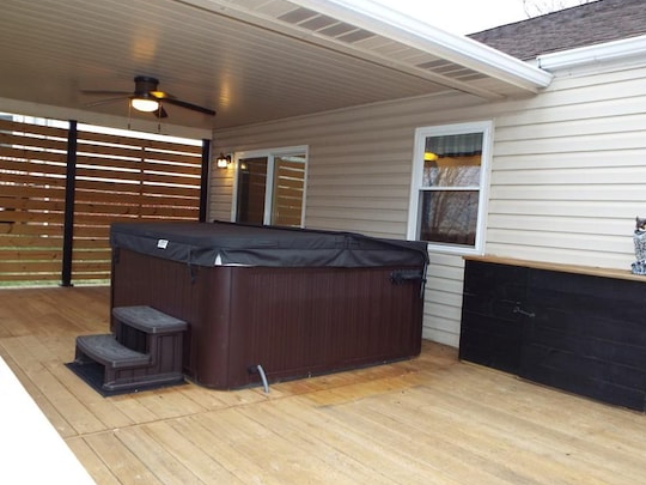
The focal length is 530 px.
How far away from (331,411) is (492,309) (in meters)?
1.72

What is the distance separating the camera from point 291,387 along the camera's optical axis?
367cm

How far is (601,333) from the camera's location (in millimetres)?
3560

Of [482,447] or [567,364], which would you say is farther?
[567,364]

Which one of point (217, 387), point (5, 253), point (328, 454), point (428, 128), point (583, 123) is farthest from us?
point (5, 253)

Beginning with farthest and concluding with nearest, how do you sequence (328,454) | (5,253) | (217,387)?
1. (5,253)
2. (217,387)
3. (328,454)

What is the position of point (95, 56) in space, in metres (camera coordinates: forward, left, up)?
(4.74, 2.04, 1.66)

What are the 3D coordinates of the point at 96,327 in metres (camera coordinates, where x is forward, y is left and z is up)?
(5.09, 2.17, -0.81)

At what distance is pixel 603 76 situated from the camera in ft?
13.1

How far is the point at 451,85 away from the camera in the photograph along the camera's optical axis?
437cm

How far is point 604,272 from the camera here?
3.56 meters

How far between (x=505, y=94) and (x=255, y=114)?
12.0ft

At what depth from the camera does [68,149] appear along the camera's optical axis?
24.4 ft

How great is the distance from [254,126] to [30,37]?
384 cm

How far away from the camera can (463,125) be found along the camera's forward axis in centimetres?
496

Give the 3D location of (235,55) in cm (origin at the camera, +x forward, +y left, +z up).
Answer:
(450, 75, 159)

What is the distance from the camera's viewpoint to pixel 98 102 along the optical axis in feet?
20.3

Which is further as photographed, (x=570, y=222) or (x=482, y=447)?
(x=570, y=222)

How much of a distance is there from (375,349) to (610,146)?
7.77ft

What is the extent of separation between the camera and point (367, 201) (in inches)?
236

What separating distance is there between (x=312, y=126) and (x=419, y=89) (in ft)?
6.50

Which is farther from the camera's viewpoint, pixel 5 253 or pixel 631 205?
pixel 5 253

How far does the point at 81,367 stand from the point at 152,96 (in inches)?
107
